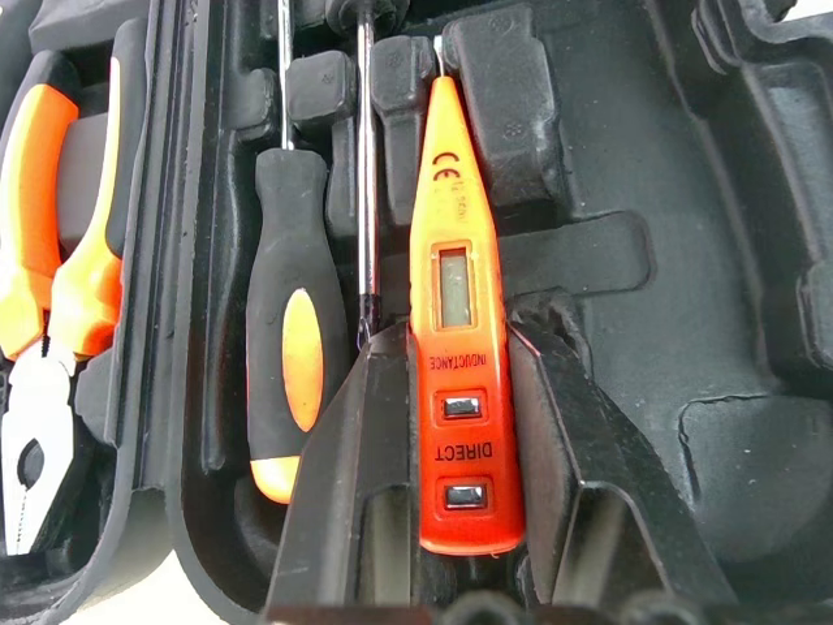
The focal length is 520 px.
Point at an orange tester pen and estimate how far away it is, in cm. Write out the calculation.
Pixel: (450, 313)
Opposite edges: (410, 318), (503, 313)
Size in pixels = sqrt((503 - 410)**2 + (318 - 313)**2) = 93 px
True size ~ 1.7 cm
Distance = focal length * true size / size in pixels = 520 * 1.7 / 93 = 9.5 cm
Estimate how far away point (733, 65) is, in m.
0.104
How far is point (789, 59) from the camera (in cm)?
9.9
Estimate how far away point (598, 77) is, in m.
0.128
